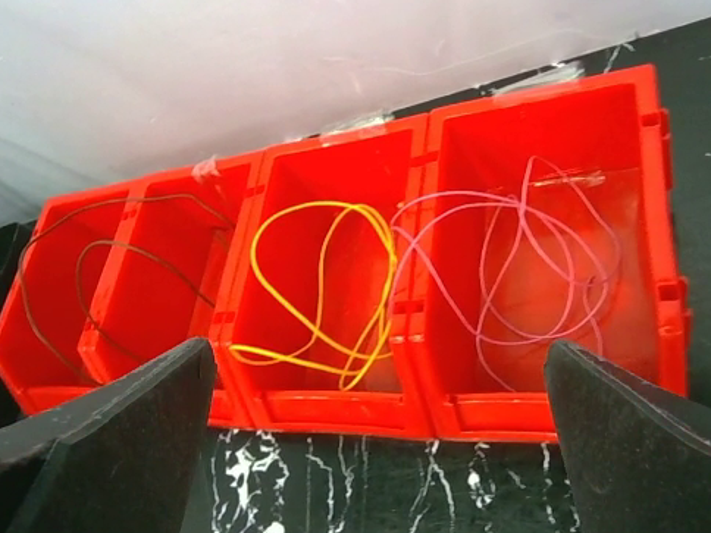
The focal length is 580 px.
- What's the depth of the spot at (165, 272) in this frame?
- 45.0 centimetres
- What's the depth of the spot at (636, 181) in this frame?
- 33.5 centimetres
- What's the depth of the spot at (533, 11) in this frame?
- 36.8 centimetres
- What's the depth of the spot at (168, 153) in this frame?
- 53.6 centimetres
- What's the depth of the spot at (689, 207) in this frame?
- 31.6 centimetres
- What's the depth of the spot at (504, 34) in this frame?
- 38.7 centimetres
